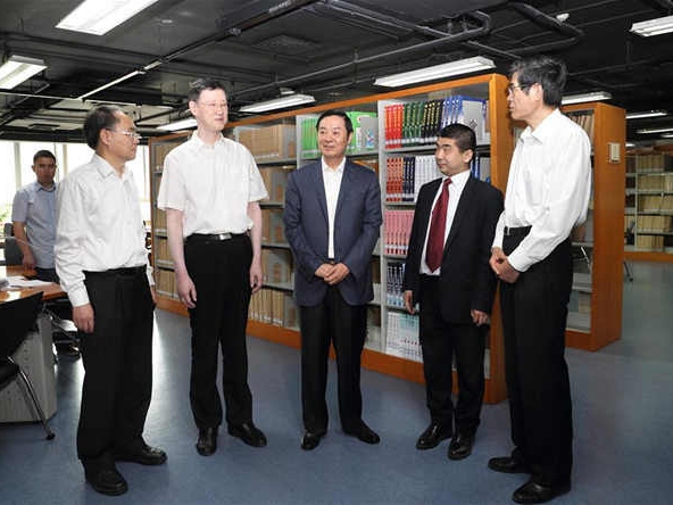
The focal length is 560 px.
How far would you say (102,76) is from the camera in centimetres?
1101

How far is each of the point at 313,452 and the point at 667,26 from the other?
5.10 metres

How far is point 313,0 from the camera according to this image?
5450mm

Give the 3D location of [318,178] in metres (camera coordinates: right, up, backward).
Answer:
(-0.10, 0.42, -3.17)

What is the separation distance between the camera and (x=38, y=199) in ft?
17.3

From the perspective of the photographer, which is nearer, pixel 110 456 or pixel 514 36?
pixel 110 456

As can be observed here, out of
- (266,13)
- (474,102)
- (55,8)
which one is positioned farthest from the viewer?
(55,8)

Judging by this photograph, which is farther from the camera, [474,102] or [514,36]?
[514,36]

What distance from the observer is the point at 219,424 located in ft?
10.7

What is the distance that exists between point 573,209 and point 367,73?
9472mm

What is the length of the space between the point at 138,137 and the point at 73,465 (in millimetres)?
1783

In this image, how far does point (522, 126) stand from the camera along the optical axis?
417 centimetres

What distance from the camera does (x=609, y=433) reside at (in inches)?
132

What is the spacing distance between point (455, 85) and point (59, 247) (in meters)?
2.73

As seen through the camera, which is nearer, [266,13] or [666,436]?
[666,436]

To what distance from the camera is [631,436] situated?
10.9 feet

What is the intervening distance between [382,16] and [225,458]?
559 centimetres

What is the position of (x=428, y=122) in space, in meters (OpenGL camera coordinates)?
(0.67, 0.96, -4.14)

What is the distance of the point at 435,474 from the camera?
288 centimetres

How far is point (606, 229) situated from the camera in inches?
201

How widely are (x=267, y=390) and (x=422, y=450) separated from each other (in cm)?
145

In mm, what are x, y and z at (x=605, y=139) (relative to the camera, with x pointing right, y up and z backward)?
(2375, 999, -4972)

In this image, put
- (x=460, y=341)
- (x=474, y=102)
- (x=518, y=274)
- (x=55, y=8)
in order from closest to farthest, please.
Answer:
(x=518, y=274) < (x=460, y=341) < (x=474, y=102) < (x=55, y=8)
